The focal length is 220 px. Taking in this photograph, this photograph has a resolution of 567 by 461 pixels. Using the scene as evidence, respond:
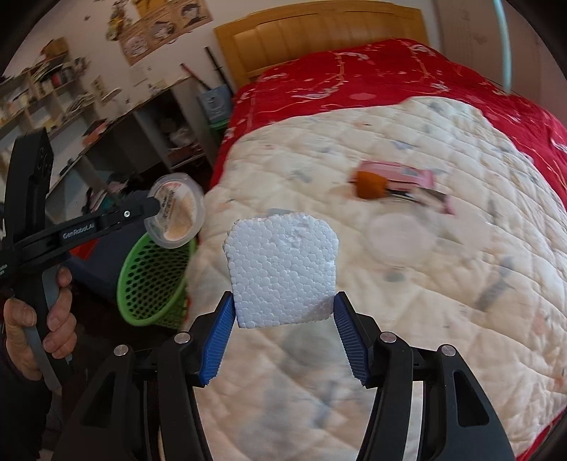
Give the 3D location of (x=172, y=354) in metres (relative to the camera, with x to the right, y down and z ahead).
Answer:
(-0.038, 0.039, 0.061)

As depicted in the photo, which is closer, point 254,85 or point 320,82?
point 320,82

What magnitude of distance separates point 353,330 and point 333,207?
220 mm

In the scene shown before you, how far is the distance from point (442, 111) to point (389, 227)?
47.4 cm

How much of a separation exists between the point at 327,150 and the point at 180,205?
0.964 ft

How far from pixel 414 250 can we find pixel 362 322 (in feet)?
0.564

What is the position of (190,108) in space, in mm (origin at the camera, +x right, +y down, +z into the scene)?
(-677, -975, 1285)

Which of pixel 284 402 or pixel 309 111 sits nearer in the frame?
pixel 284 402

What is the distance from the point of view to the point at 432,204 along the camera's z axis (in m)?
0.240

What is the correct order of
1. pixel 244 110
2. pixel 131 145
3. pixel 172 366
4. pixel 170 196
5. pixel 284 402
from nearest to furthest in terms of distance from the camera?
pixel 172 366 → pixel 284 402 → pixel 170 196 → pixel 244 110 → pixel 131 145

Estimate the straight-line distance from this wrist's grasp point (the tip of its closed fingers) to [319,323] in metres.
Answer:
0.072

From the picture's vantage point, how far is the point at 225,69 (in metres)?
1.321

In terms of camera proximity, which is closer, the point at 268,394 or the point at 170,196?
the point at 268,394

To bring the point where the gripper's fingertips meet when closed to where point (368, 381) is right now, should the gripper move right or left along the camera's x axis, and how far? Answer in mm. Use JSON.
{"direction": "right", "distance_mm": 27}

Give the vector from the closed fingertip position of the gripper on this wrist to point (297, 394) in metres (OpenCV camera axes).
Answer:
(0.010, 0.086, 0.013)

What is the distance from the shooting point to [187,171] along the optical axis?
1.654 m

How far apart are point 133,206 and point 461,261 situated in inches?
12.97

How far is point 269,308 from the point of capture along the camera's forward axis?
11.1 cm

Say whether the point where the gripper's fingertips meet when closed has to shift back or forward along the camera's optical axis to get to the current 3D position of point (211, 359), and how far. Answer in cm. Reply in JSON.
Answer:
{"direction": "back", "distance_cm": 6.0}

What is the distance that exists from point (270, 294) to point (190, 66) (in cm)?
202.8

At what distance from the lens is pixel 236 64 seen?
122.8cm

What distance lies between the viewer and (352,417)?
11.8 cm

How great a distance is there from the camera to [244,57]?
1194 mm

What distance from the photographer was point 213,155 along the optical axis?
61.54 inches

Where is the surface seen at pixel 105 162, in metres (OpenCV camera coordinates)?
(-1.944, -0.865, 1.687)

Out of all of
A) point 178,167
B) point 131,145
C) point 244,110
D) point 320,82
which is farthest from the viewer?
point 131,145

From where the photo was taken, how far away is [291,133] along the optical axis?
1.455 feet
